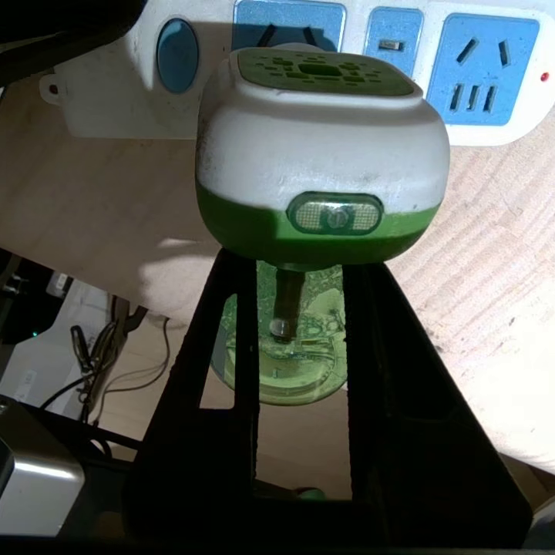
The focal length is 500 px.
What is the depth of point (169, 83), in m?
0.171
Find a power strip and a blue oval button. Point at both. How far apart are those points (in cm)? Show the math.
Power strip: pixel (480, 51), depth ≈ 16.7 cm
Blue oval button: pixel (176, 41), depth ≈ 16.3 cm
Difference across the image ≈ 10.2 cm
Depth difference = 16.7 - 16.3 = 0.4 cm
Total distance = sqrt(difference across the image^2 + depth difference^2) = sqrt(10.2^2 + 0.4^2) = 10.2 cm
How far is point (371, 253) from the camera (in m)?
0.099
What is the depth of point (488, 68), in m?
0.171
